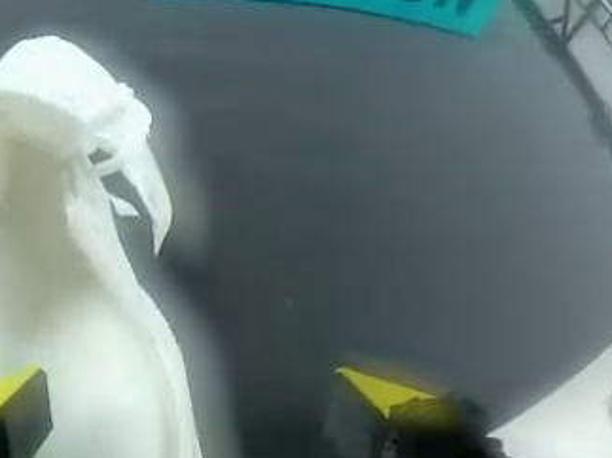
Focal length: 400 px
Question: depth from camera for pixel (33, 12)
A: 25.2 centimetres
B: 6.8 centimetres
C: 3.5 centimetres
D: 13.1 centimetres
Answer: A

Question: Distance from camera: which is greater, pixel (228, 282) or pixel (438, 69)?
A: pixel (228, 282)
B: pixel (438, 69)
Answer: B

Question: How far would I have to move to get from pixel (182, 148) to pixel (228, 282) in a straight line?
A: 4.5 centimetres
B: 2.1 centimetres
C: 1.0 centimetres
D: 9.3 centimetres
Answer: D

Question: Camera-wise, pixel (385, 320) or pixel (493, 120), which is closer?
A: pixel (493, 120)
B: pixel (385, 320)
Answer: B

